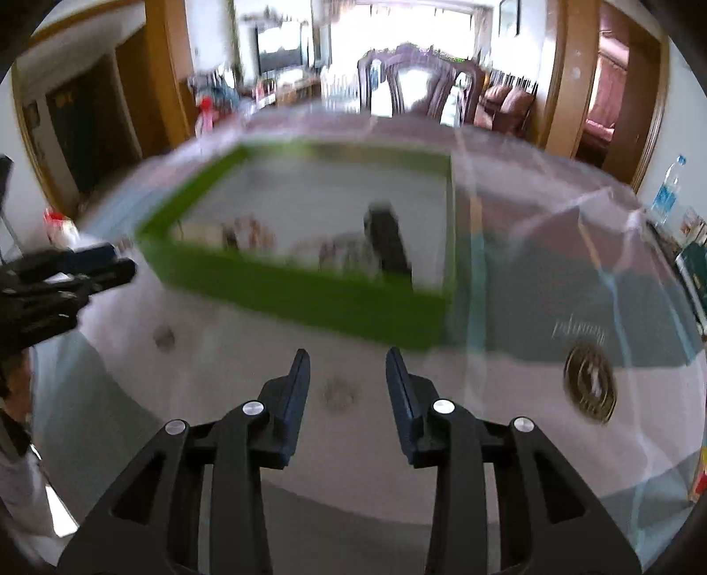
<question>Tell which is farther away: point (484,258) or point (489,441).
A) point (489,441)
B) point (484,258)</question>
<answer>B</answer>
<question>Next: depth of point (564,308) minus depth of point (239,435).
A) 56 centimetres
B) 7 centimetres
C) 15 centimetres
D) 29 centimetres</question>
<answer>C</answer>
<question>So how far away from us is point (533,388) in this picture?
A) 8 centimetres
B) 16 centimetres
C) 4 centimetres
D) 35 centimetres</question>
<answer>B</answer>
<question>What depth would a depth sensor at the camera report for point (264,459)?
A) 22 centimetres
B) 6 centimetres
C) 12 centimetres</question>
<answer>B</answer>
